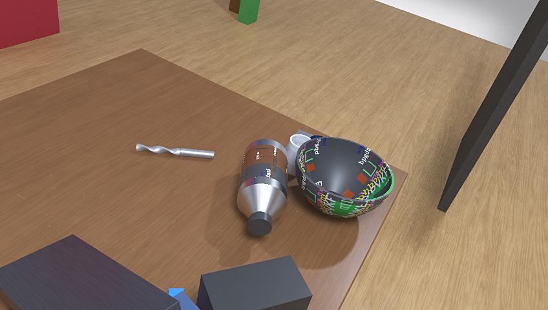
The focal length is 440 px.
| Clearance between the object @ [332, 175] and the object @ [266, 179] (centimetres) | 1.1 |
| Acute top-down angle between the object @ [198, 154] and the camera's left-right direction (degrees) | 6 |
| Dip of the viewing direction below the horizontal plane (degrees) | 36 |
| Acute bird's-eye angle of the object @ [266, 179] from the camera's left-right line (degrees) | 88 |
